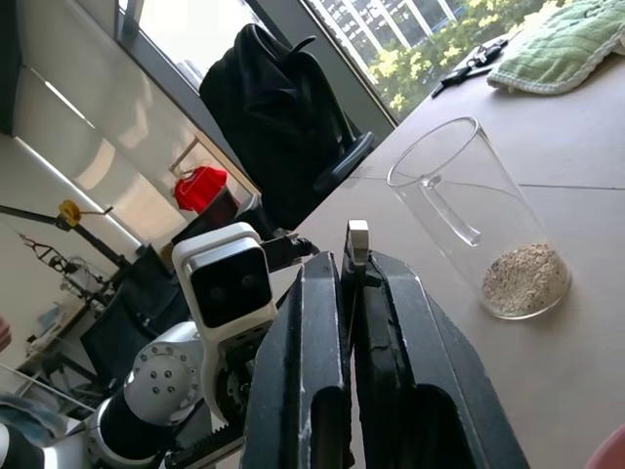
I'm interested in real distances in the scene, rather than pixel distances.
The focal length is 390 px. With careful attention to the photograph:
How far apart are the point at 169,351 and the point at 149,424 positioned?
0.063m

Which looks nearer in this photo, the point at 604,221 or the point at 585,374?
the point at 585,374

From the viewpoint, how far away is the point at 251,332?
0.206 m

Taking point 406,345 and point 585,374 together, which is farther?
point 585,374

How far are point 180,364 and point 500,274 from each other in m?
0.217

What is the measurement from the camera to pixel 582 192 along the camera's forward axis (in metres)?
0.289

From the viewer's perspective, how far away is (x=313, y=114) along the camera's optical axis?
2.785ft

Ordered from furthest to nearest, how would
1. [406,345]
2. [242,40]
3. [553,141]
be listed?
[242,40], [553,141], [406,345]

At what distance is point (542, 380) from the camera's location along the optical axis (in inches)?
8.37

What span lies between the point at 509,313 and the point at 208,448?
19.8 cm

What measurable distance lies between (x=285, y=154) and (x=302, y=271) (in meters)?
0.802

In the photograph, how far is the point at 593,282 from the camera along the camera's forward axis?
0.768 feet

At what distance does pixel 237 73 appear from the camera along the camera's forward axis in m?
0.834

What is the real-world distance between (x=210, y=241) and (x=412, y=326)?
151 mm

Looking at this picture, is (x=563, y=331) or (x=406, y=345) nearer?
(x=406, y=345)

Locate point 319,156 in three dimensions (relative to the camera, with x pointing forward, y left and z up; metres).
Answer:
(0.866, -0.025, 0.184)

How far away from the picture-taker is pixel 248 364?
0.653 feet

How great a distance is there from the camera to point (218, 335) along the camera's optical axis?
0.661ft

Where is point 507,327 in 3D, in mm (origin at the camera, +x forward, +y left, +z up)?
(255, -130, -57)

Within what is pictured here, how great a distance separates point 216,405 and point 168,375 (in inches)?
3.33

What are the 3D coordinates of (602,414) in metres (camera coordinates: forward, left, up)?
(0.181, -0.136, -0.081)

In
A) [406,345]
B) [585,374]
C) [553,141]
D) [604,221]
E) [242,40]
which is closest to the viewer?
[406,345]

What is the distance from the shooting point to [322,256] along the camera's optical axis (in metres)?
0.088
